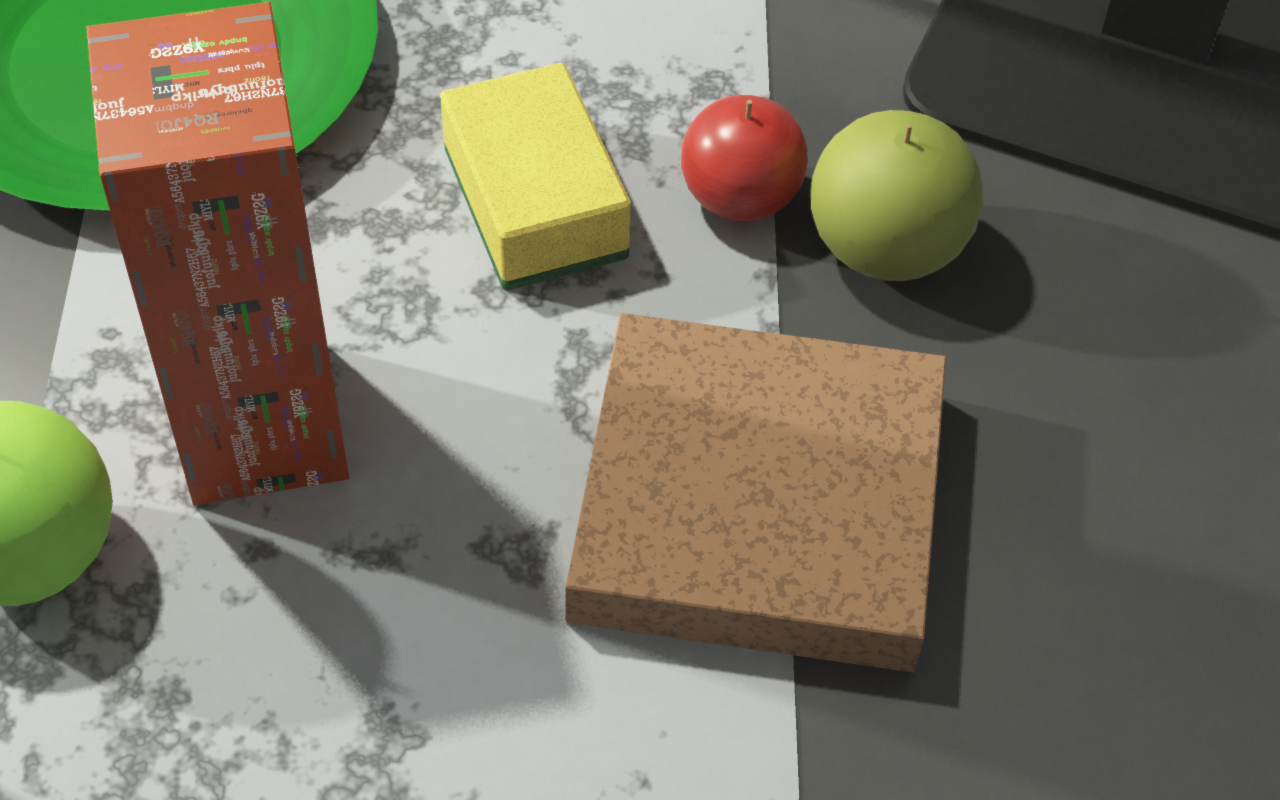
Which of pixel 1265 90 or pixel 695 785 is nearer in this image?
pixel 695 785

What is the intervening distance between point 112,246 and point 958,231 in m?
0.39

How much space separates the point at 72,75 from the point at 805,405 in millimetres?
414

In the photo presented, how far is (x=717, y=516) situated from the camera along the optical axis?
0.85 meters

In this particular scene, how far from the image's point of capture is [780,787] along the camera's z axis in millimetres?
816

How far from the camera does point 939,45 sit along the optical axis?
3.434 ft

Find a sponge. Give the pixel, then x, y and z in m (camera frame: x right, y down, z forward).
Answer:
[535,176], at (-0.048, -0.103, 0.947)

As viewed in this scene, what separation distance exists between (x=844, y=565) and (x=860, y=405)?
0.08 m

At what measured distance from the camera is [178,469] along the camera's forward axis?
0.90m

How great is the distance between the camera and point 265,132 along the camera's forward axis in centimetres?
72.7

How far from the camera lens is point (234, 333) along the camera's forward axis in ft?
2.62

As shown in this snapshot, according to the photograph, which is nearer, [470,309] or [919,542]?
[919,542]

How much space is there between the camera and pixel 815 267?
0.97m

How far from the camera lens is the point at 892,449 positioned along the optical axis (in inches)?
34.48

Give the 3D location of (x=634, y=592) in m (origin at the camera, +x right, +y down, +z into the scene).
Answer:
(-0.002, 0.078, 0.832)

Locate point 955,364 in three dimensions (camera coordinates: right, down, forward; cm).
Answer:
(14.4, -1.6, 94.1)

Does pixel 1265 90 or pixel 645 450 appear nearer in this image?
pixel 645 450

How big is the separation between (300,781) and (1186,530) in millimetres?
390
